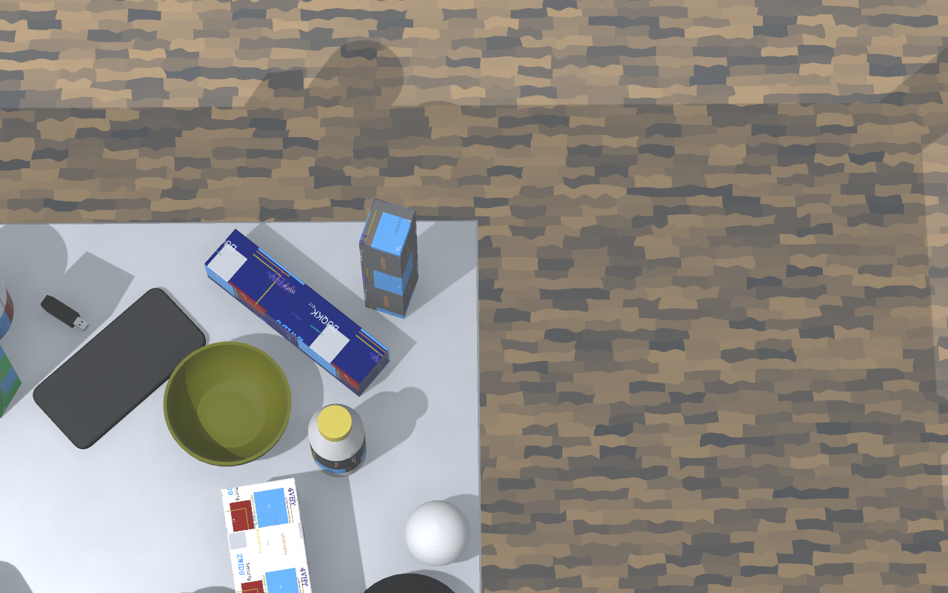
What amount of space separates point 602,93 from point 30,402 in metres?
1.254

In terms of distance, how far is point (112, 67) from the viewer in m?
3.572

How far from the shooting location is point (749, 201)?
352.4 centimetres

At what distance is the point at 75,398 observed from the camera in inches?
98.65

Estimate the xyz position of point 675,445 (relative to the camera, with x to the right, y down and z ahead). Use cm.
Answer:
(25.3, 18.7, 342.7)

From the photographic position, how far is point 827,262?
350.0cm

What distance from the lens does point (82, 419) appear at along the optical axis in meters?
2.500

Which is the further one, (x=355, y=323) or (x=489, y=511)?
(x=489, y=511)

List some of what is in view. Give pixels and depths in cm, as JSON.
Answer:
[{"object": "phone", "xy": [118, 368], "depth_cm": 251.5}, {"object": "plug", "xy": [64, 313], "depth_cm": 252.5}]

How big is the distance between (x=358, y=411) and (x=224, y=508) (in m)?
0.174

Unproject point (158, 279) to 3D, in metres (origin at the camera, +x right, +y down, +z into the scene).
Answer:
(-0.294, -0.016, 2.549)

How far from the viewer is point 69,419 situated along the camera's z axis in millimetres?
2500

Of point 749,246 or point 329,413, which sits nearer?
point 329,413

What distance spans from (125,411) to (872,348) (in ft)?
4.161

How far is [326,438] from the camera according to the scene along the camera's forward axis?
2404mm

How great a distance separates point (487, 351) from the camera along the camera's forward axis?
136.27 inches

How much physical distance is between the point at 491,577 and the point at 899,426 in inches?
21.59
